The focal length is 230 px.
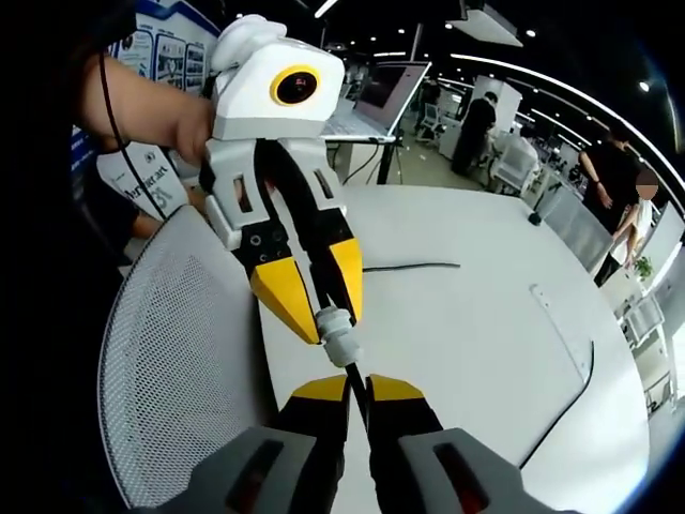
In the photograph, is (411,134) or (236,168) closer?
(236,168)

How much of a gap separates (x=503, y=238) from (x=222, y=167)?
701mm

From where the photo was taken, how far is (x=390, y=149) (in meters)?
0.678

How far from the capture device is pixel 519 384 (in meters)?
0.262

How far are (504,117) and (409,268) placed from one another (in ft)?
19.725

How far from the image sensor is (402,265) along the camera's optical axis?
414 mm

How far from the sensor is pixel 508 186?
2.265 m

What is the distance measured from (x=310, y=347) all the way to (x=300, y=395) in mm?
212

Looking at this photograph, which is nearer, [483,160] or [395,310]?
[395,310]

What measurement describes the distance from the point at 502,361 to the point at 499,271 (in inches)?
9.32

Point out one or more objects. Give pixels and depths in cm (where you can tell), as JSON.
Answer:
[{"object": "gland", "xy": [338, 338], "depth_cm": 10.6}, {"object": "black cable", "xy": [354, 389]}]

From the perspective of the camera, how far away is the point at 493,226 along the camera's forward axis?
1.967 ft

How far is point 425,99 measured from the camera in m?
3.846

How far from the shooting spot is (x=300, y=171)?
5.19 inches

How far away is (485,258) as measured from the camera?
0.475 m

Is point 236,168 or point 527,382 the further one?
point 527,382

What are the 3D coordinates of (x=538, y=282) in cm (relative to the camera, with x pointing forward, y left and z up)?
(45.6, -50.8, -4.4)

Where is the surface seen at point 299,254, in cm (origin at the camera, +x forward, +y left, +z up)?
(39.3, 9.2, 2.1)
